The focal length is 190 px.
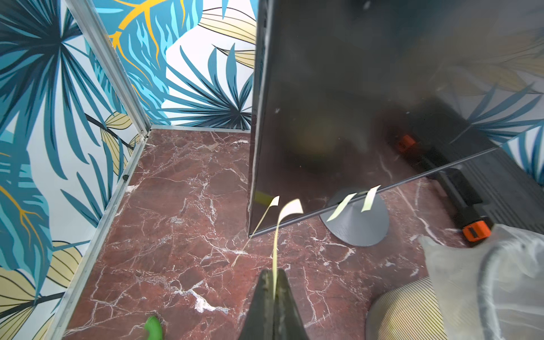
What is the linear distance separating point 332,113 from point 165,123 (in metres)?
0.675

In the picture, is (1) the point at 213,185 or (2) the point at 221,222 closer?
(2) the point at 221,222

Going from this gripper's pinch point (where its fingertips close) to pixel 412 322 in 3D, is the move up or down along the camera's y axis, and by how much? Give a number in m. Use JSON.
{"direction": "down", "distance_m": 0.156}

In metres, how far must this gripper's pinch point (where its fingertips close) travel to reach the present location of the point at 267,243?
0.375

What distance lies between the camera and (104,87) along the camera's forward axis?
490 millimetres

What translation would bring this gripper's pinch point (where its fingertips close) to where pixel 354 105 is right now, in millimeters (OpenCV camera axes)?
(52, -88, 24)

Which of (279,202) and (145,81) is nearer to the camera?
(279,202)

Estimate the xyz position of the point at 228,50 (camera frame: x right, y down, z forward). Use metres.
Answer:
(-0.111, -0.285, 0.488)

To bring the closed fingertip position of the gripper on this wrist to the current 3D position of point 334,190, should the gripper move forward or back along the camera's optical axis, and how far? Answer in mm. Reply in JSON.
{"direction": "forward", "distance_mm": 153}

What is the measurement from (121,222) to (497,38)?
0.624 meters

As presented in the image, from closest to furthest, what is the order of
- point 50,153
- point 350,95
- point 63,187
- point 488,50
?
1. point 350,95
2. point 488,50
3. point 50,153
4. point 63,187

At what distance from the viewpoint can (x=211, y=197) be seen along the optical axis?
501mm

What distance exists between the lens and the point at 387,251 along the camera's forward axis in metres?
0.474

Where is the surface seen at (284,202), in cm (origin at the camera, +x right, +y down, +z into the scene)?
(1.4, 3.5, 21.4)

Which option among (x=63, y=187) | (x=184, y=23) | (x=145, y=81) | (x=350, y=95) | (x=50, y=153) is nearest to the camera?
(x=350, y=95)

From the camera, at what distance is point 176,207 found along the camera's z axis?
47.6cm

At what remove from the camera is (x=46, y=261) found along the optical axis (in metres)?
0.354

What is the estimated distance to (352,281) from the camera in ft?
1.401

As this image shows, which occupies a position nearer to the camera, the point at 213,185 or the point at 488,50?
the point at 488,50

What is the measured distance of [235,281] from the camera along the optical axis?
1.314ft

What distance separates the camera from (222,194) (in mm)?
510

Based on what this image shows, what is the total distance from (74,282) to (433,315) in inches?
25.59

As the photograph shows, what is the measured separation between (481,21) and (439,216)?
0.604m

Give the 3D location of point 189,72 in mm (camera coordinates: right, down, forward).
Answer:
(-225, -250, 525)

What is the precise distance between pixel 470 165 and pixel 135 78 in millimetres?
1006

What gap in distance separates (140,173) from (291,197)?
19.10 inches

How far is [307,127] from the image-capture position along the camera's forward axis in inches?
4.81
